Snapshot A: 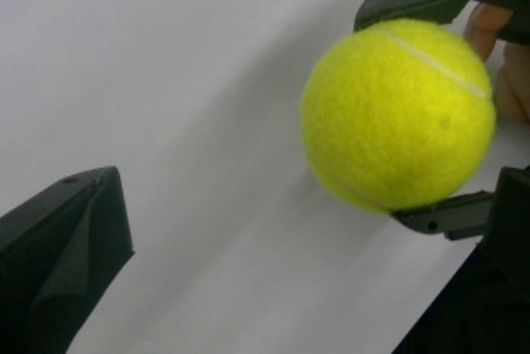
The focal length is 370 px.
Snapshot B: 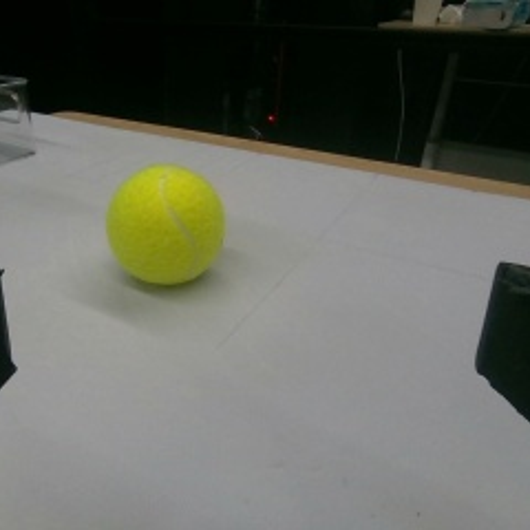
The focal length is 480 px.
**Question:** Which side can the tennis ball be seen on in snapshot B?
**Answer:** left

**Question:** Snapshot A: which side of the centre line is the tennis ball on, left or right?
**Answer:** right

